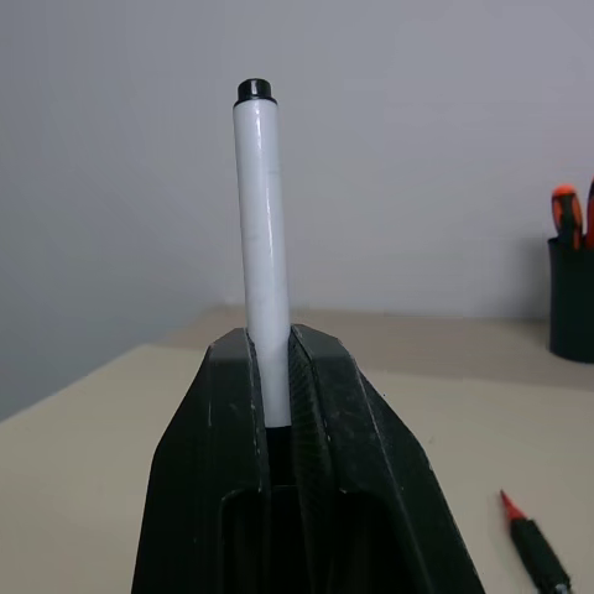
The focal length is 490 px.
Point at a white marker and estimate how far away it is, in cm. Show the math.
Position in the image: (262, 240)
Edges: (253, 79), (274, 426)
Size in the image = sqrt((274 - 253)^2 + (426 - 79)^2) = 348 px
Physical size: about 6.9 cm
Distance from the camera = focal length * physical size / size in the image = 490 * 6.9 / 348 = 9.7 cm
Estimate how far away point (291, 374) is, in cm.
8.5
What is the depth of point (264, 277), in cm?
9.2
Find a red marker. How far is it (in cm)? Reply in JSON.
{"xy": [548, 574], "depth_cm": 24.0}
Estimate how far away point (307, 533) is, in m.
0.062
